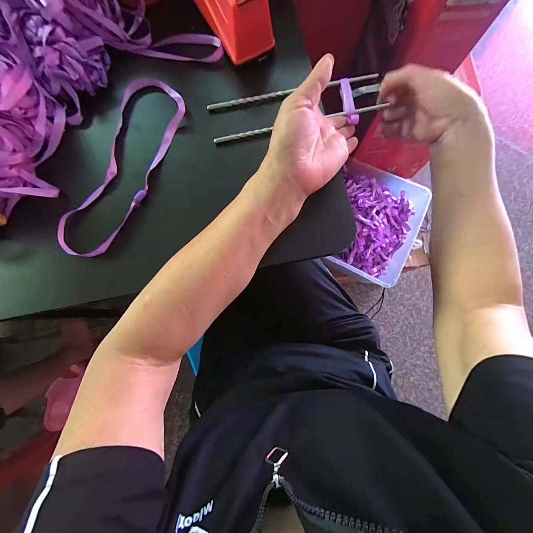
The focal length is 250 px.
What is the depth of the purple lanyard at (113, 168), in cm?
31.0
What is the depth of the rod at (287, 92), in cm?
32.1
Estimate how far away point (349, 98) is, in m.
0.31
